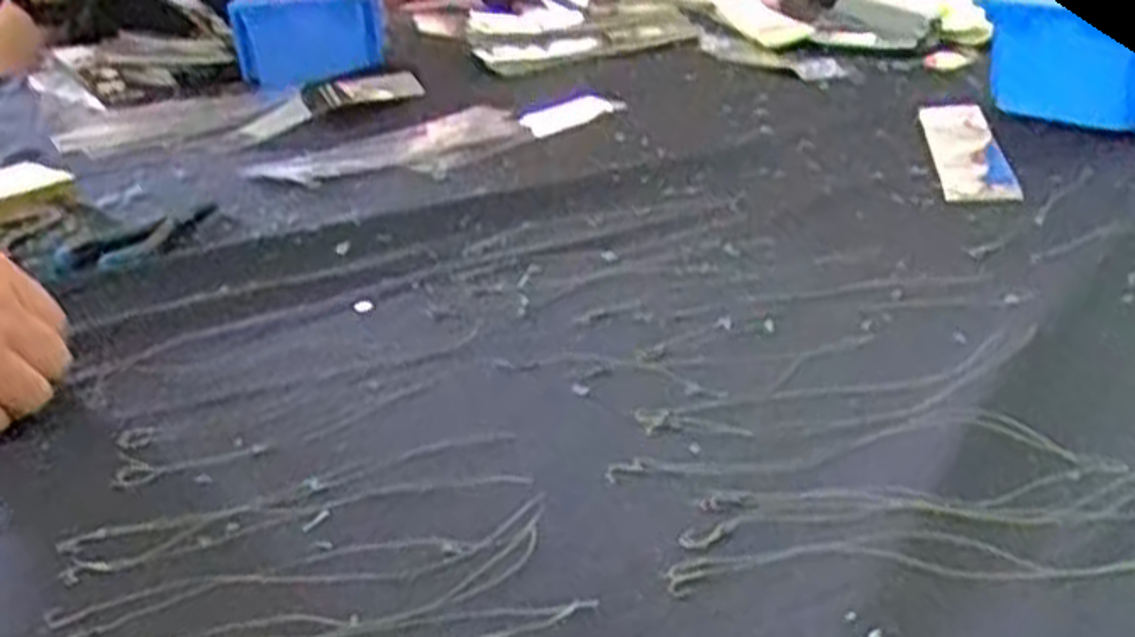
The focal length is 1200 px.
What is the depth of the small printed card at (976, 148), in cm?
74.4
